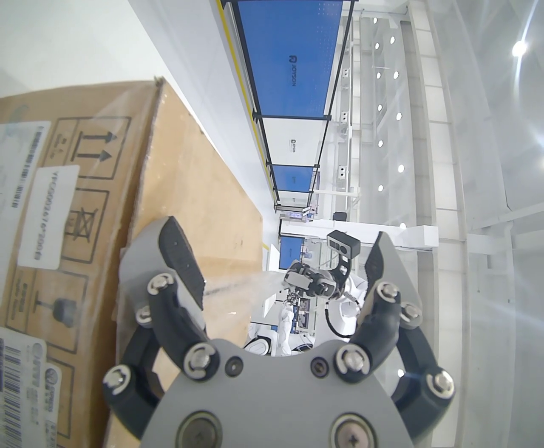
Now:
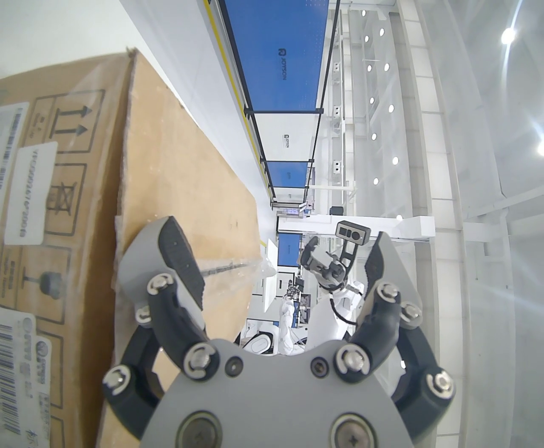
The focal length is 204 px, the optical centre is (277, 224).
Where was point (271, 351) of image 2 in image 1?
[269, 355]
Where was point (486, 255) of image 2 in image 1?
[489, 268]
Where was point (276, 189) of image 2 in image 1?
[280, 192]
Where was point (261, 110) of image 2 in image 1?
[269, 115]
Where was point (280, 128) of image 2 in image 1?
[287, 133]
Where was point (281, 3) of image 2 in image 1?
[293, 11]
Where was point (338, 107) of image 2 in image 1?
[345, 113]
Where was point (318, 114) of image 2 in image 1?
[325, 121]
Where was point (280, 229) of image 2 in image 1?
[283, 232]
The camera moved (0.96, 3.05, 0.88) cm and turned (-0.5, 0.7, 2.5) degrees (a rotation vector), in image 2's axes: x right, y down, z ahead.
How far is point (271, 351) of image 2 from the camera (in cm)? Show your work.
In image 1: (269, 355)
Lens distortion: small
Without the rotation = (269, 355) rotated by (0.5, -0.7, -2.5) degrees = (272, 353)
Parallax in y = 353 - 351 = 2 px, too small to triangulate
Depth ≈ 180.4 cm
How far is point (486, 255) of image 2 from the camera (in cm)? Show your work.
In image 1: (489, 268)
Lens distortion: too large to triangulate
Depth ≈ 368.0 cm
